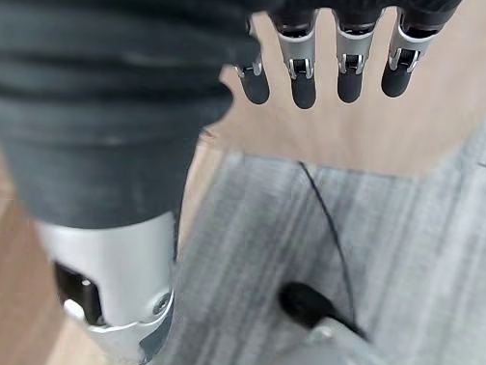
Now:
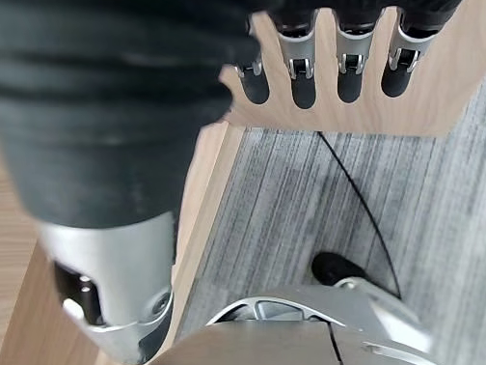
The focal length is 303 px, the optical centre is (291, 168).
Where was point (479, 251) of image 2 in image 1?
[444, 291]
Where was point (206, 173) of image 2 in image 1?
hidden
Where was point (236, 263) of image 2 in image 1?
[203, 287]
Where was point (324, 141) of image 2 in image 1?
[304, 170]
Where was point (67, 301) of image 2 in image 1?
on the gripper
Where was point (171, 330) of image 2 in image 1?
hidden
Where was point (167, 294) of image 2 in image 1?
on the gripper
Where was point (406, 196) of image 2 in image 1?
[379, 232]
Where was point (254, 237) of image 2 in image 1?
[224, 261]
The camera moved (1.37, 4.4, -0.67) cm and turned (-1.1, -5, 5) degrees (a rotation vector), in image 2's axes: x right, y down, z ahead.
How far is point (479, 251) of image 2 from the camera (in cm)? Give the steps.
Match in image 1: (444, 291)
Lens distortion: small
With the camera's turn undone = (444, 291) rotated by (1.1, 5, -5) degrees = (488, 275)
Parallax in y = 275 - 251 = 24 px
Pixels from centre = 275 - 168 = 107 px
Depth = (focal length · move down - pixels from centre · move ahead) / parallax = (303 · 4.4 - 107 · (-0.67)) / 24 = (1333.2 - (-71.69)) / 24 = 1404.89 / 24 = 58.5 cm
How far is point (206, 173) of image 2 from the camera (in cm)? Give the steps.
Match in image 1: hidden, so can't triangulate
Depth by eye ≈ 62.1 cm
